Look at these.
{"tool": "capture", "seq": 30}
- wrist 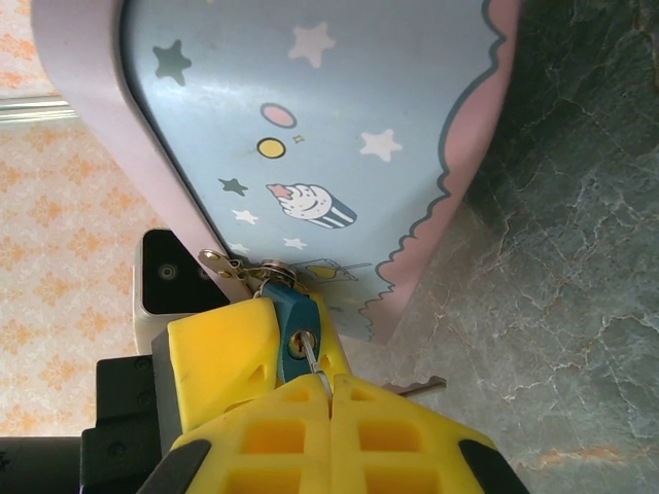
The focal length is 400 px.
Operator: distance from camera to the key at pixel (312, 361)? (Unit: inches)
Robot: approx. 4.4 inches
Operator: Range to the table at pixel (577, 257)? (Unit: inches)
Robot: approx. 5.7 inches
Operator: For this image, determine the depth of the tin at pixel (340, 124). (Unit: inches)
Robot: approx. 2.6 inches
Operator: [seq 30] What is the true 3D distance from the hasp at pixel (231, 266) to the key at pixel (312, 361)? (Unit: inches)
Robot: approx. 1.6 inches
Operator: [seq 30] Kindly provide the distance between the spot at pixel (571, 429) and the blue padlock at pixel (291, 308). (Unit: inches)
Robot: approx. 5.2 inches
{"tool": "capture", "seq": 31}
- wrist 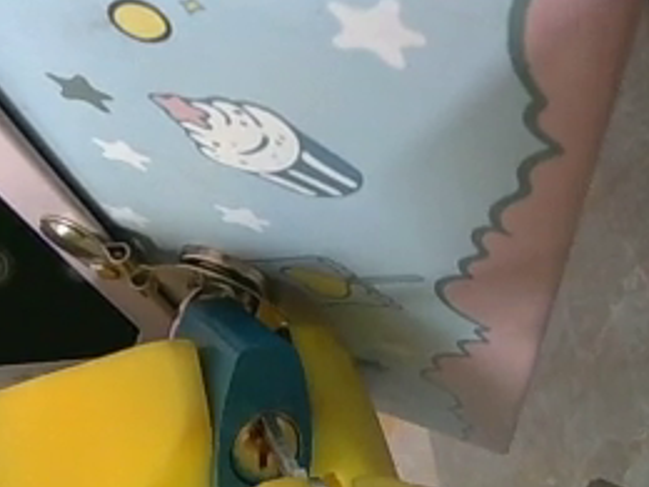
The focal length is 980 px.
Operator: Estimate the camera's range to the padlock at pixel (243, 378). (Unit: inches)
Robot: approx. 4.4 inches
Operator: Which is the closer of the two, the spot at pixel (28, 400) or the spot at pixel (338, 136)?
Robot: the spot at pixel (338, 136)
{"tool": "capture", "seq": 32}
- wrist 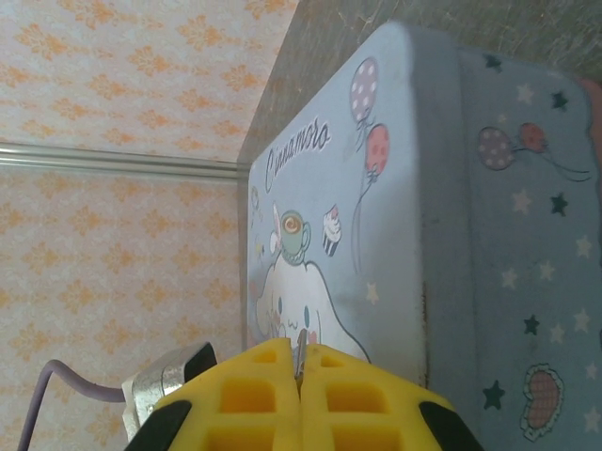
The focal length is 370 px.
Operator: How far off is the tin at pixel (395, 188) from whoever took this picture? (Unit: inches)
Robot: approx. 3.5 inches
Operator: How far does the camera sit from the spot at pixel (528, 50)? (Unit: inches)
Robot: approx. 5.5 inches
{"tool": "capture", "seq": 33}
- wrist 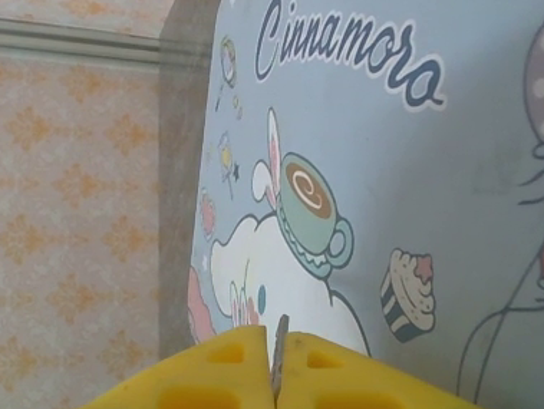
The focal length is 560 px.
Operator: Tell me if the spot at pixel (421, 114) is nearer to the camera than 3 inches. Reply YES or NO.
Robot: NO
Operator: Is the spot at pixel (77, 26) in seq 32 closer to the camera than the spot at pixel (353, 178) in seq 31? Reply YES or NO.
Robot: NO
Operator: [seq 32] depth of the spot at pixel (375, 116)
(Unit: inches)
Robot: approx. 3.9 inches
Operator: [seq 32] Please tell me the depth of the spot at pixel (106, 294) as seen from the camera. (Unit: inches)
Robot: approx. 26.2 inches
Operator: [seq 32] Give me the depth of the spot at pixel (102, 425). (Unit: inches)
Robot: approx. 23.8 inches
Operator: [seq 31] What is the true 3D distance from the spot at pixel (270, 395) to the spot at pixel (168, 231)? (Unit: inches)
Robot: approx. 1.0 inches
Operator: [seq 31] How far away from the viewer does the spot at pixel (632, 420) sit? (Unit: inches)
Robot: approx. 12.0 inches
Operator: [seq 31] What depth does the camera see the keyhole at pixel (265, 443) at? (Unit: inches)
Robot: approx. 4.5 inches
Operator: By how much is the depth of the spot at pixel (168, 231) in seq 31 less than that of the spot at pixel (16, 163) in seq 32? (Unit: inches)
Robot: 21.6 inches
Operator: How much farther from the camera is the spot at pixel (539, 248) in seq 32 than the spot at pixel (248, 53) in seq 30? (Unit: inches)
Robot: 1.2 inches
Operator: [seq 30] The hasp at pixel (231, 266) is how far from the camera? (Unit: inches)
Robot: approx. 5.1 inches
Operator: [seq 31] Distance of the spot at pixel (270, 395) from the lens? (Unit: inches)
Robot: approx. 4.5 inches
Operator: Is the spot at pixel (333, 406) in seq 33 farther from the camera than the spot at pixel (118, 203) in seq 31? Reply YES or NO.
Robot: NO
